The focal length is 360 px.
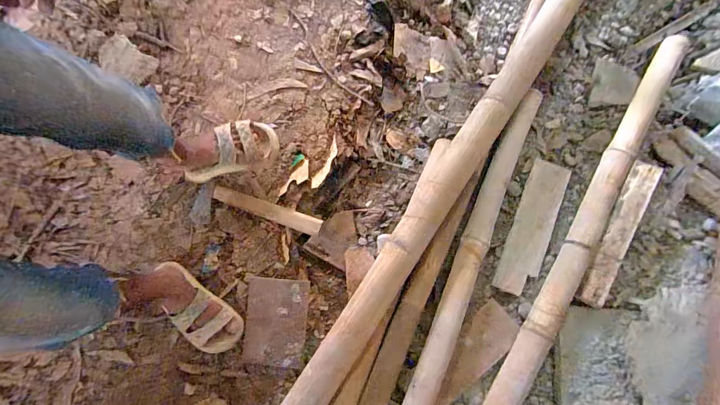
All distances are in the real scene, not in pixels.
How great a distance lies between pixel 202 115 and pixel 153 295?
49.5 cm

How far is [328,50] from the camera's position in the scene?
1.04 m

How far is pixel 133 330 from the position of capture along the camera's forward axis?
86.3 cm

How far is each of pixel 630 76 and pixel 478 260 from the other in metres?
0.81

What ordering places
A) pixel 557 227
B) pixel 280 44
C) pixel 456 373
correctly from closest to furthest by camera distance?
pixel 456 373
pixel 557 227
pixel 280 44

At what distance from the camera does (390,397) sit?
819 mm

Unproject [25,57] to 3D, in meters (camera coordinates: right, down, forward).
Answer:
(-0.362, -0.157, 0.388)

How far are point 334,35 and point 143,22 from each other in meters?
0.56

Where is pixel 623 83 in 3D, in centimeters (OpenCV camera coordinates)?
(79.9, -36.1, 108.8)

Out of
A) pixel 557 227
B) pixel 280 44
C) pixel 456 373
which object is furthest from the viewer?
pixel 280 44

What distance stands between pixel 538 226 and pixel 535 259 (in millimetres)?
85

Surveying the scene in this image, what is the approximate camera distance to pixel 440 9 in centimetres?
110.9

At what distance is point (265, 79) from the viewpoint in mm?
1007

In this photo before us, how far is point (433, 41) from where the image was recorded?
1112 millimetres

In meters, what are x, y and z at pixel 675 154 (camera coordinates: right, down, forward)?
(0.875, -0.132, 0.994)

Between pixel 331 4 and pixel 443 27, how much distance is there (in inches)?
13.75

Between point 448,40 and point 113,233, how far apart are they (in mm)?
1103

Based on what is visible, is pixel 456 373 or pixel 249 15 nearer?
pixel 456 373

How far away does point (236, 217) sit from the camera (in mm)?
911

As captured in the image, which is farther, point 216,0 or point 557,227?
point 216,0

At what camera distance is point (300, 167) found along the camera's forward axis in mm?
924

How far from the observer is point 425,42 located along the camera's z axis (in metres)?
1.11

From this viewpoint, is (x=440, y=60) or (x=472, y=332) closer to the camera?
(x=472, y=332)
